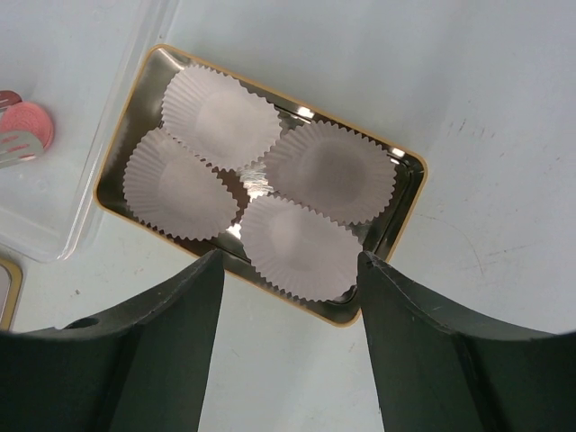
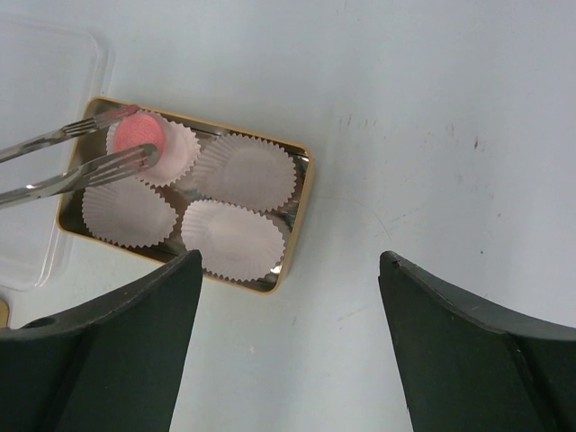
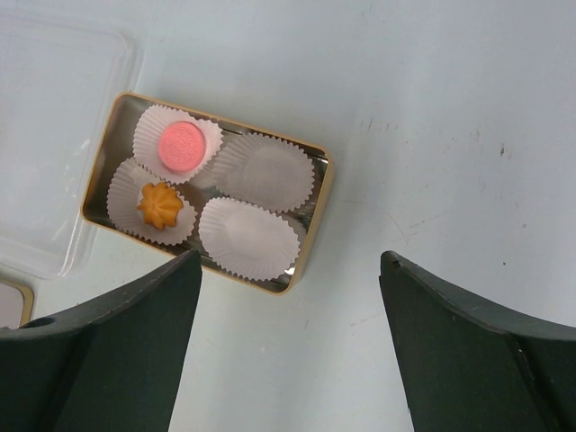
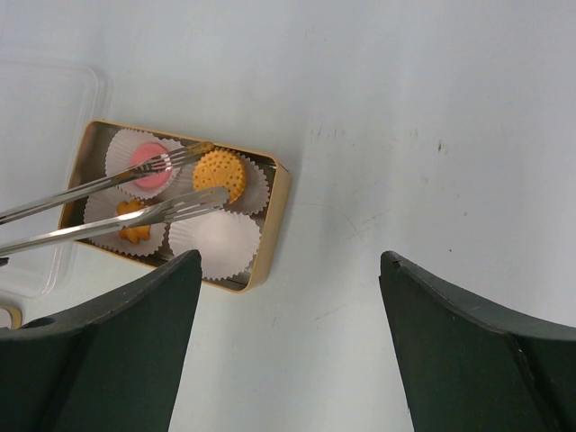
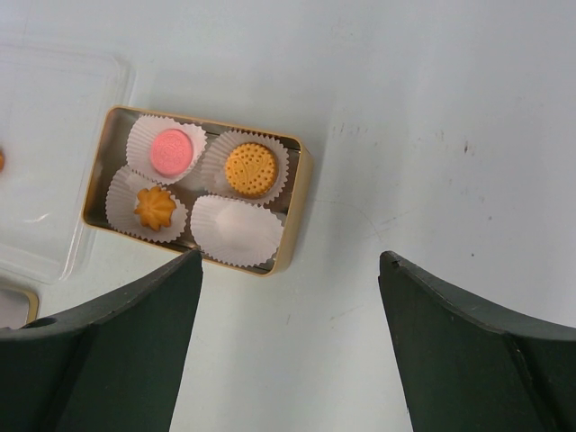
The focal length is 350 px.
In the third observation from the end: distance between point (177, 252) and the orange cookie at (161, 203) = 4.9 cm
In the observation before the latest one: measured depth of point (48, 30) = 40.2 cm
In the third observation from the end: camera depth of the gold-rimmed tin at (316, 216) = 27.8 cm
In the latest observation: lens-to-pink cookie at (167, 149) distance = 34.2 cm
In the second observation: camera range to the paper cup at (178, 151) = 29.0 cm
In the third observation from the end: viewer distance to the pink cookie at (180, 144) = 30.1 cm
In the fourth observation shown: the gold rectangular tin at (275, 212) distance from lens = 30.1 cm
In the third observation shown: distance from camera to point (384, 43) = 29.7 cm
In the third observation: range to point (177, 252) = 29.6 cm
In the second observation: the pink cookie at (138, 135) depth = 29.3 cm
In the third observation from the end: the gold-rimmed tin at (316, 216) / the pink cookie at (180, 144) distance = 13.3 cm
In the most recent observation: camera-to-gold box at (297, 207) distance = 30.1 cm
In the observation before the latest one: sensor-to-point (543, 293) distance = 27.7 cm
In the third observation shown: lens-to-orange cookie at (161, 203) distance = 31.2 cm
